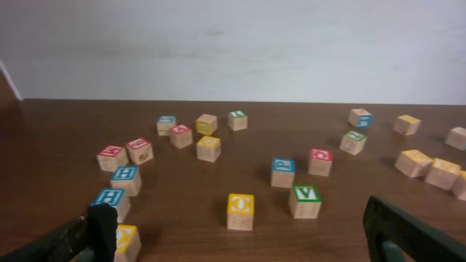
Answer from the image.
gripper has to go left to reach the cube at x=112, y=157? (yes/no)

yes

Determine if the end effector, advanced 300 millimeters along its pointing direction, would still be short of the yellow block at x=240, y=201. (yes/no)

no

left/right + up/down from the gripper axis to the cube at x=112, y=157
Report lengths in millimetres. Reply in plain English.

To center the cube at x=112, y=157 on the tool axis, the gripper moves 192 millimeters left and 130 millimeters down.

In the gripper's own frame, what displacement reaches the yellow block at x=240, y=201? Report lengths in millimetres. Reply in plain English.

Using the gripper's own axes, the move from the fingertips to the yellow block at x=240, y=201 is 9 millimeters right, 134 millimeters down and 154 millimeters forward.

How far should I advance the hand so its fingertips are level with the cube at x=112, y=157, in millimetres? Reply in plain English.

Depth-wise, along the approach, the cube at x=112, y=157 lies in front of the fingers by 246 millimeters.

